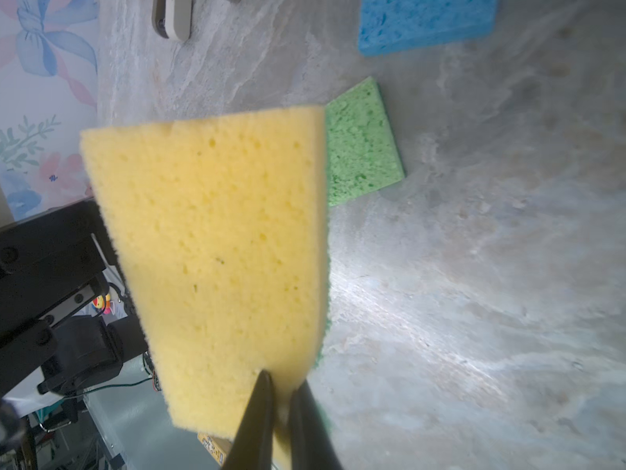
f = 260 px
the point at (546, 149) z-depth (centimeters)	16.5
the point at (150, 154)-the point at (328, 64) closer to camera	point at (150, 154)
the point at (134, 190) distance to camera (centimeters)	7.1
the point at (547, 190) camera range (centimeters)	16.7
the point at (13, 178) depth value (centimeters)	41.3
the point at (4, 405) camera range (centimeters)	7.2
line length the point at (547, 190) to the point at (4, 405) (centimeters)	26.0
